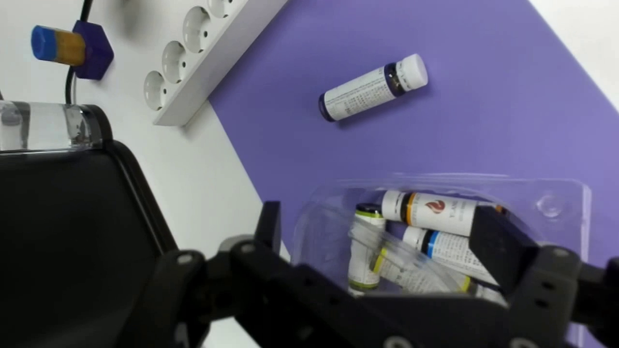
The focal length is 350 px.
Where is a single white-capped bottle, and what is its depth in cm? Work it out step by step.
Location: (362, 94)
Opposite edges: (320, 111), (425, 67)
Size in the image = √((425 - 320)² + (111 - 67)²) = 114 px
Actual size ≈ 8.0 cm
Distance from the camera = focal length × actual size / size in the image = 350 × 8.0 / 114 = 24.6 cm
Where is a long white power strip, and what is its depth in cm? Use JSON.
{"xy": [223, 65], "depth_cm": 34.0}
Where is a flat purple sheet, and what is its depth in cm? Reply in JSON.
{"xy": [455, 125], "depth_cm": 24.3}
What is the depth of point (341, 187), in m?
0.30
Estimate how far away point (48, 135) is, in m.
0.45
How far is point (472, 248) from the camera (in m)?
0.16
